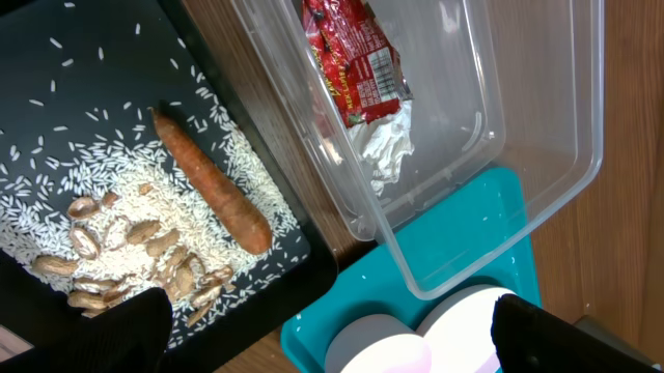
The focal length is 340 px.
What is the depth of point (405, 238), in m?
0.350
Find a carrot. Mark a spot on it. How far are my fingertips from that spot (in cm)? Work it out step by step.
Where the fingertips would meet: at (329, 307), depth ≈ 9.5 cm
Carrot: at (213, 181), depth ≈ 23.7 cm
Forward = object depth - fingertip depth = 23.7 - 9.5 = 14.2 cm
Right of the fingertips ≈ -8.3 cm
Down from the fingertips ≈ -3.8 cm
Total distance = √(forward² + right² + down²) = √(14.2² + (-8.3)² + (-3.8)²) = 16.9 cm
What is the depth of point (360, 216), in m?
0.314
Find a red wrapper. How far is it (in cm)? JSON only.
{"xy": [353, 53], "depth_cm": 22.1}
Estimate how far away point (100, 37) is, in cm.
19.8
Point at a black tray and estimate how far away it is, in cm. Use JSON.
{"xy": [62, 62], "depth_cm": 19.5}
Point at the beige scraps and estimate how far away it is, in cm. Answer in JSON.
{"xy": [143, 231], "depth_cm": 23.9}
